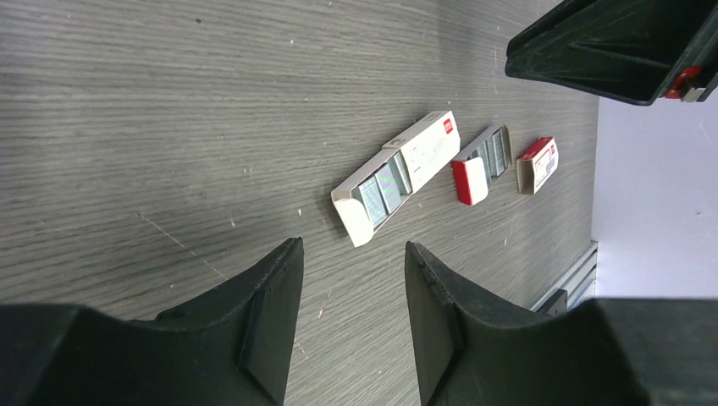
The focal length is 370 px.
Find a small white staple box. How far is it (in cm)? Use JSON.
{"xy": [380, 186], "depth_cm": 19.7}
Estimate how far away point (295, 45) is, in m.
0.17
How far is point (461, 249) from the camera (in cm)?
29.4
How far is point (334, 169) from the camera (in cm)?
19.0
